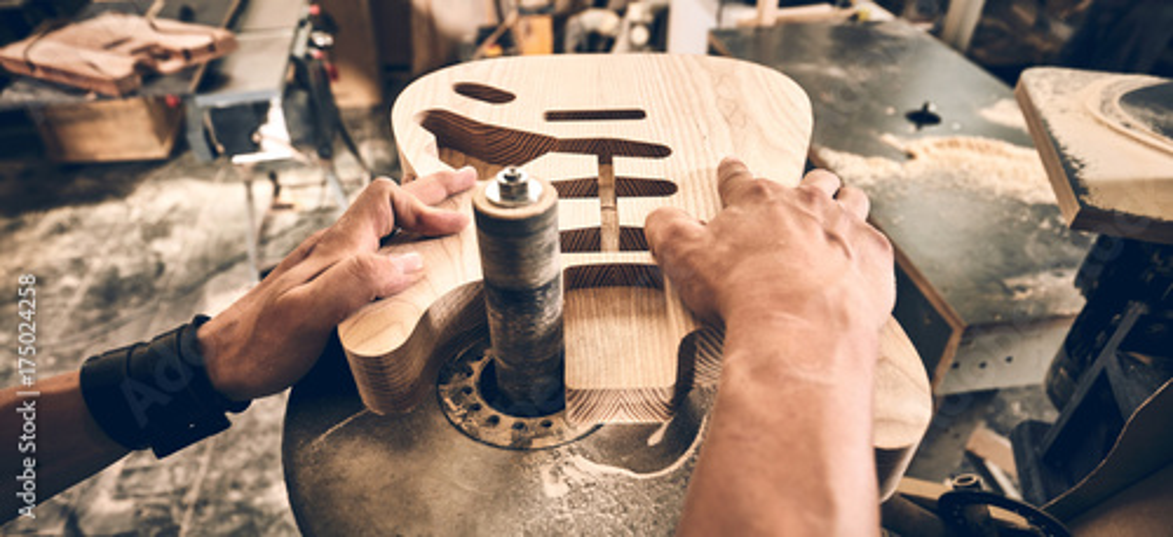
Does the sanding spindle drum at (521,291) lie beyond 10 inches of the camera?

Yes.

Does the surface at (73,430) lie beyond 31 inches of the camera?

No.

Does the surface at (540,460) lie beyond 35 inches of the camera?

No.

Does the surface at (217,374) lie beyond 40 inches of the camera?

No.

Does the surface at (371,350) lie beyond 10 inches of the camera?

Yes.

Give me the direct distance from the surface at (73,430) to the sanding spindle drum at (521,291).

323 millimetres.

